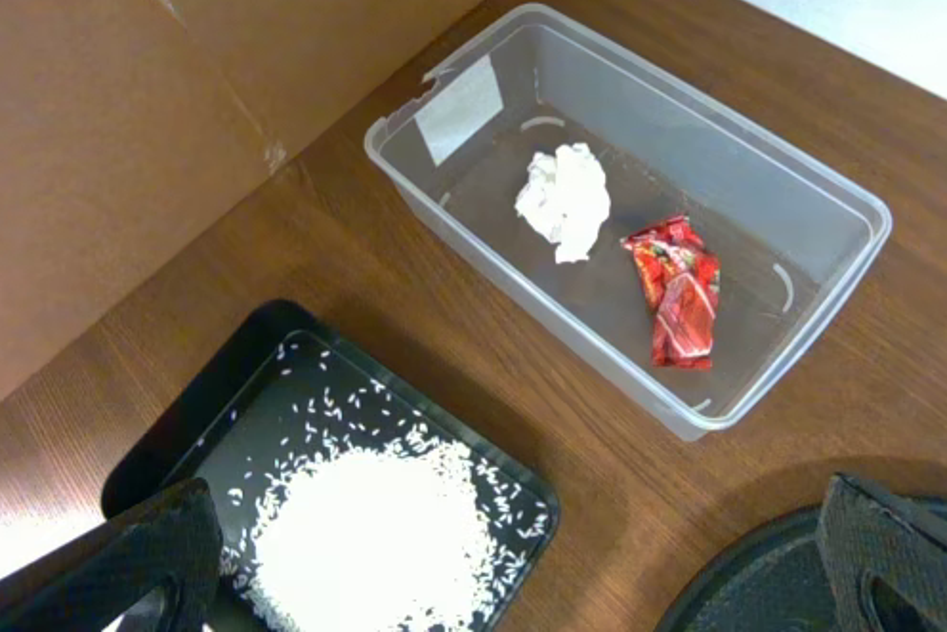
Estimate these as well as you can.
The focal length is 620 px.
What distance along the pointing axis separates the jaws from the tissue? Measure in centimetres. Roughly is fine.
40
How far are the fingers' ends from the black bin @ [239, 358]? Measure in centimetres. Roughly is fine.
41
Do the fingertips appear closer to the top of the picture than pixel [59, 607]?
yes
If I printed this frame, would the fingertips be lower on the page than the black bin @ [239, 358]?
yes
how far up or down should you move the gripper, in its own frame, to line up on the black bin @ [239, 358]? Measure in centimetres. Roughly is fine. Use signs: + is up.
-17
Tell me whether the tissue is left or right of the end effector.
right
